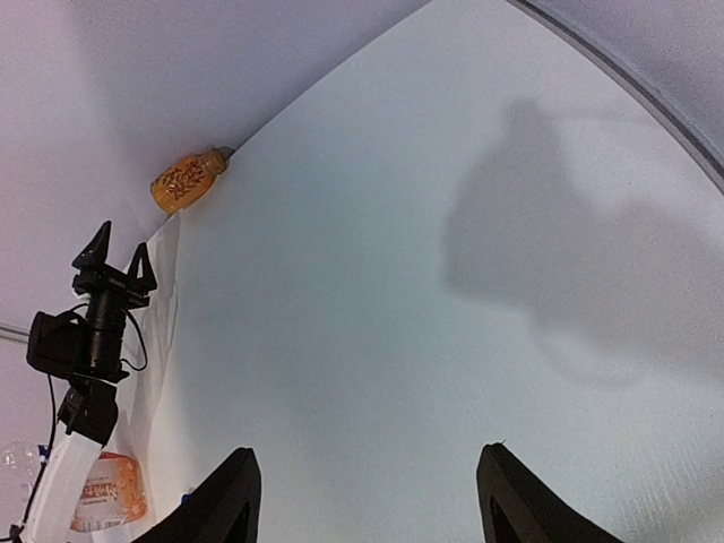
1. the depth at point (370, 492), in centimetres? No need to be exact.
Around 30 centimetres
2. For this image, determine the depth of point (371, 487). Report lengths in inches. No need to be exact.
Around 12 inches
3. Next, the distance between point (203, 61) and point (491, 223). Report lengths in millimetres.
Around 408 millimetres
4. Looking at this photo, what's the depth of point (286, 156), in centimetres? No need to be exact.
Around 48 centimetres
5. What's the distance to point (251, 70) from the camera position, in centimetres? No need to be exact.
Around 46 centimetres
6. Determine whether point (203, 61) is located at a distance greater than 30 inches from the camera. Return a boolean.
False
